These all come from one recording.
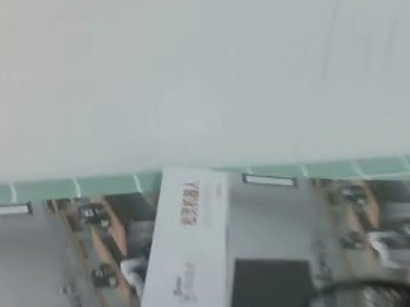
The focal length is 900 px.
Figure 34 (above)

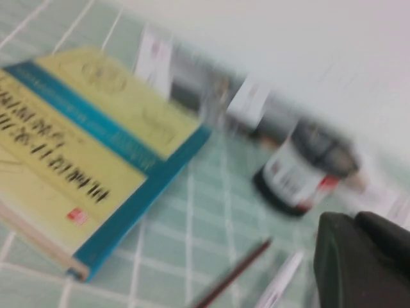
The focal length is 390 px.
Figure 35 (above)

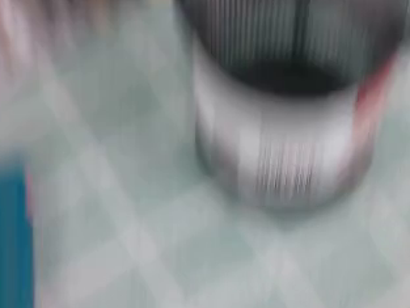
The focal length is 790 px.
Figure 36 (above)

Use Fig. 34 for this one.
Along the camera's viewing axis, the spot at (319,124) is 29.2 inches out.
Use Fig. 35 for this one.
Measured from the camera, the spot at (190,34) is 28.3 inches away.
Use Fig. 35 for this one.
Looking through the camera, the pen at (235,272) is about 15.0 inches away.
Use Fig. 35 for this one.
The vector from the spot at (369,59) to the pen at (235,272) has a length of 20.9 inches.
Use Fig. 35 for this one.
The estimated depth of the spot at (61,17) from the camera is 22.9 inches.
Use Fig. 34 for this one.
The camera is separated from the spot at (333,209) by 27.5 inches.
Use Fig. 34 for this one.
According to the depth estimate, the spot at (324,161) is 30.2 inches from the camera.
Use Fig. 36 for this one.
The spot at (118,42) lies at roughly 16.7 inches from the camera.
